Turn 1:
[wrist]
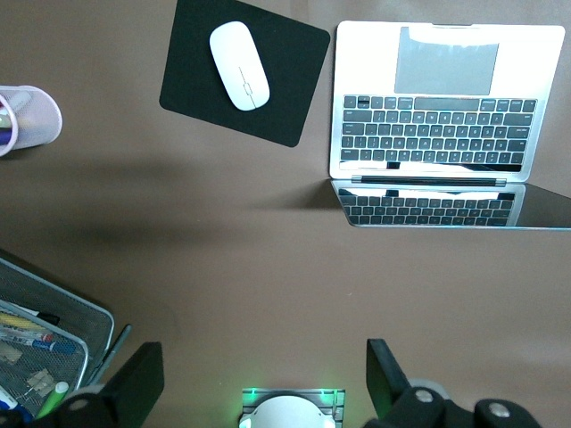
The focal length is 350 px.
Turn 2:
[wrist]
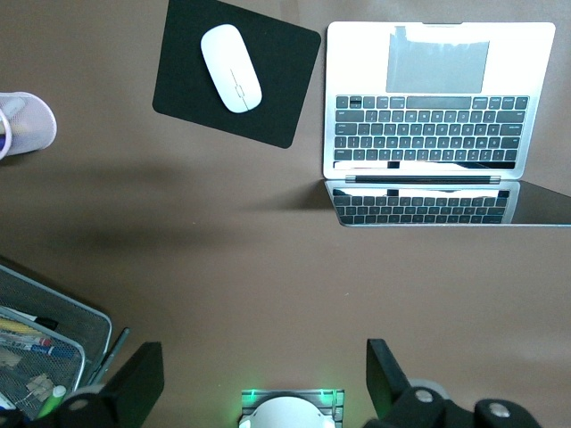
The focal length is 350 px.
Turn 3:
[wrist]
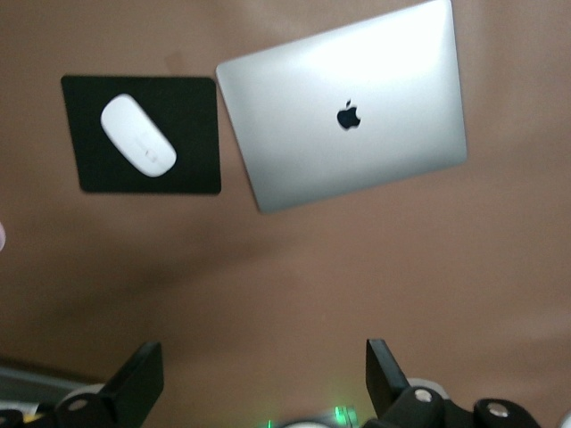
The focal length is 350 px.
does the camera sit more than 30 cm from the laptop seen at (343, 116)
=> yes
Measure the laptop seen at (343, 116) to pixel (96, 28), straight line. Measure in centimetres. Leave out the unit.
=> 33.5
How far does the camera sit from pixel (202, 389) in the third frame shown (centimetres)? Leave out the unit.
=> 62.7
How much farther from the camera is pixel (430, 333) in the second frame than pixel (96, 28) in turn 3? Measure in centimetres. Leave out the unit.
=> 18.1
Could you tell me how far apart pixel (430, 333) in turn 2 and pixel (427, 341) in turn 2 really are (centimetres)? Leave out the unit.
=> 1.6
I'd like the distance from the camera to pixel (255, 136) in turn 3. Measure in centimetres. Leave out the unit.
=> 47.2
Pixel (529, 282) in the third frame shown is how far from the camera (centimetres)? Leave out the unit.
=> 55.2
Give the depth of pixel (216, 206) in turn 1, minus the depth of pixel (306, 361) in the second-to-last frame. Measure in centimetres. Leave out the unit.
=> -9.7
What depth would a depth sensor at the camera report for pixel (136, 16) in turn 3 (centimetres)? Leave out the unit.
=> 42.9
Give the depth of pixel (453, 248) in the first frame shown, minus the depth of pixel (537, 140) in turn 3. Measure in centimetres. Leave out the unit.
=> 8.4
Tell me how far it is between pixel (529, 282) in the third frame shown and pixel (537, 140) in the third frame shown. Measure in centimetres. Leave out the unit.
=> 22.8
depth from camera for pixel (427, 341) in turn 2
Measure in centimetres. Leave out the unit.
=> 62.0
